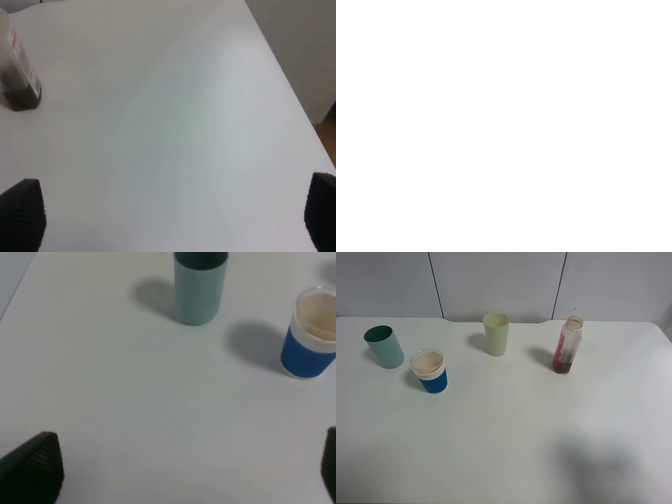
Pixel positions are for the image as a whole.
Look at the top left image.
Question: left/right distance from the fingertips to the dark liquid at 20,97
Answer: left 0.200 metres

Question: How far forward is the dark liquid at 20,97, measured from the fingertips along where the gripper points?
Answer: ~0.316 metres

